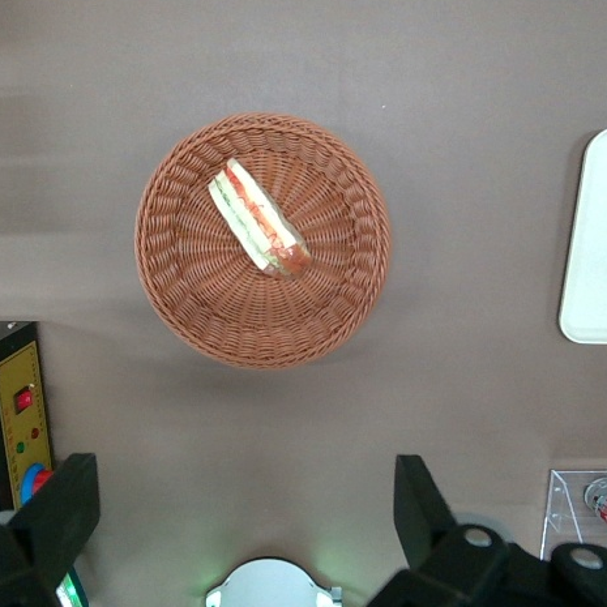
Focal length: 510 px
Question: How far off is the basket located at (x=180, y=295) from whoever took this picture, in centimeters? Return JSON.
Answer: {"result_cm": 62.4}

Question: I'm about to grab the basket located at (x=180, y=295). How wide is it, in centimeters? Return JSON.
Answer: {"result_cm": 29.1}

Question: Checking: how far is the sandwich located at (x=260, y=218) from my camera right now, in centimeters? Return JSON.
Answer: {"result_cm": 52.3}

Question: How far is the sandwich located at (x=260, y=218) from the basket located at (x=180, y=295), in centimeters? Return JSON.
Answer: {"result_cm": 16.5}

